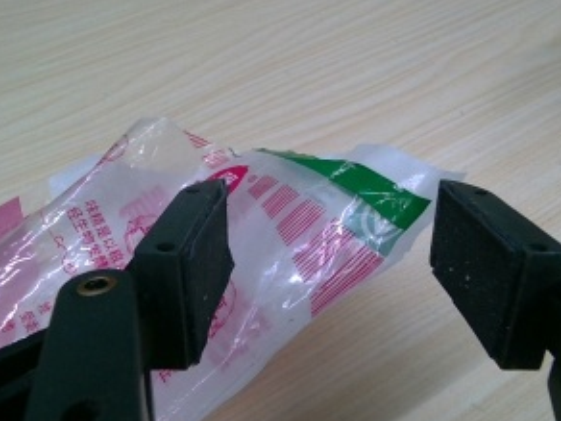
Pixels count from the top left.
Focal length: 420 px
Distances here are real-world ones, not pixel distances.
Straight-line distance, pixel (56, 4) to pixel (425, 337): 0.378 metres.
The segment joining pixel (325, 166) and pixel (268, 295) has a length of 0.051 metres.
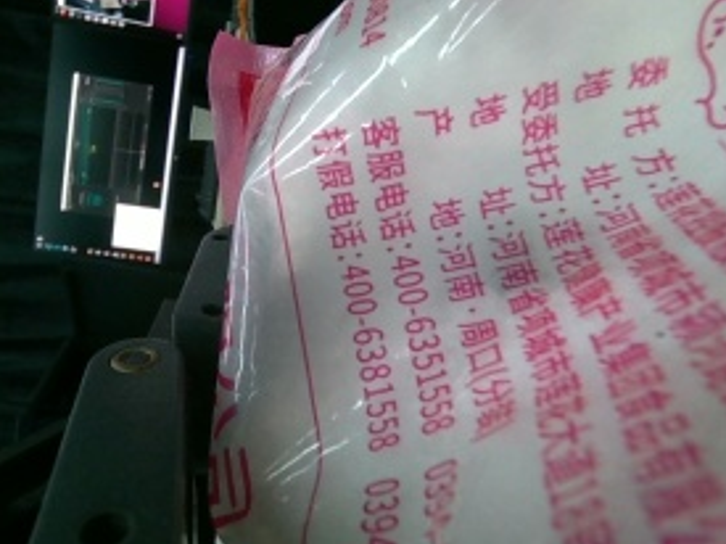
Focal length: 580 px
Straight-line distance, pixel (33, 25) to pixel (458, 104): 2.046 metres.
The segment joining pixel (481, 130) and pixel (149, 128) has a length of 1.677 metres.
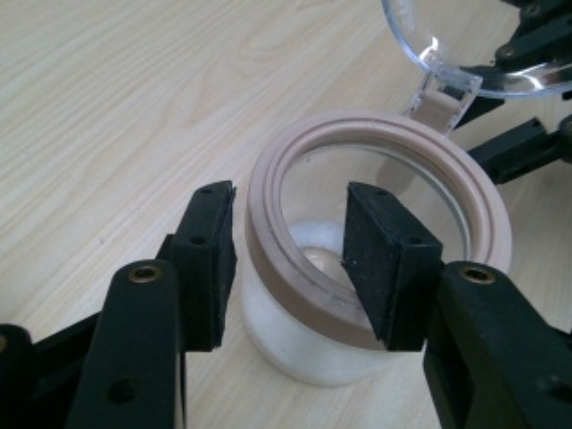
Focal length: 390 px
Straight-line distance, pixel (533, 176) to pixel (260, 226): 0.237 metres.
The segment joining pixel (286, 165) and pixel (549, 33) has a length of 0.143 metres.
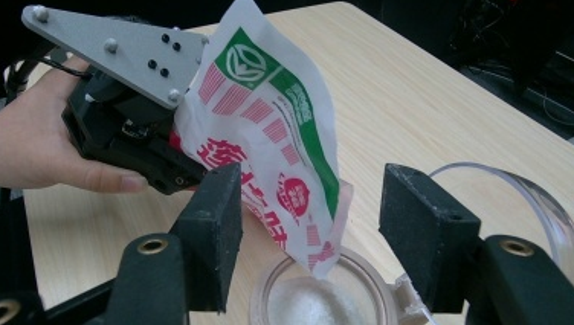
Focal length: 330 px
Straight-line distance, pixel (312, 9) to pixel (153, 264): 0.657 metres.
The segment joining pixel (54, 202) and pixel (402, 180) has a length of 0.328 metres.
